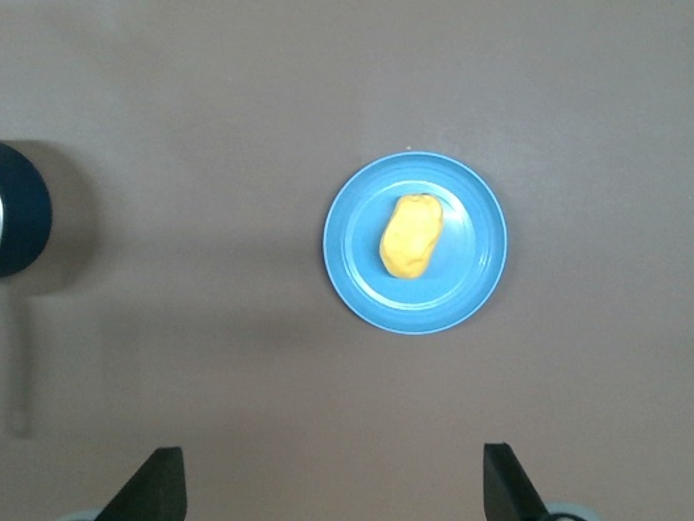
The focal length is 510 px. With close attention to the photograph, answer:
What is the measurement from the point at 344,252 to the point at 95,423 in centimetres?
37.0

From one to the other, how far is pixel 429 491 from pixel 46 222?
21.32 inches

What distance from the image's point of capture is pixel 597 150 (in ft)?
1.773

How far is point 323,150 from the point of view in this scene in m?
0.563

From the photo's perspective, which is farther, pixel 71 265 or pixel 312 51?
pixel 71 265

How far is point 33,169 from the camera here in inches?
22.72

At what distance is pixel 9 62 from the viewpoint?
0.576m

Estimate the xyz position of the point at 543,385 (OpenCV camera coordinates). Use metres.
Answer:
(0.227, 0.144, 0.573)

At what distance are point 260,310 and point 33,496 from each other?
1.232ft

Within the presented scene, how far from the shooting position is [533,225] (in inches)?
21.83

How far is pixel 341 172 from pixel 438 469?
365 millimetres

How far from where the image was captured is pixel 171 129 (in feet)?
1.878

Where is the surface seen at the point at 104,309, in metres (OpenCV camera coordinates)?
(-0.283, 0.057, 0.602)

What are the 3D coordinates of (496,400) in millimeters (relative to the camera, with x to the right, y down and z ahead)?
(174, 163, 579)

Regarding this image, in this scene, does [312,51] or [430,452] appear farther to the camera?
[430,452]

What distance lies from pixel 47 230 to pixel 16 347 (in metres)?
0.150

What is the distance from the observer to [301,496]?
61.0 centimetres

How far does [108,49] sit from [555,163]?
1.659 ft

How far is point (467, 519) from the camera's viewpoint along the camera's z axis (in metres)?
0.598

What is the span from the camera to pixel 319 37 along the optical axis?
1.804 ft

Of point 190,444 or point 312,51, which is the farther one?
point 190,444
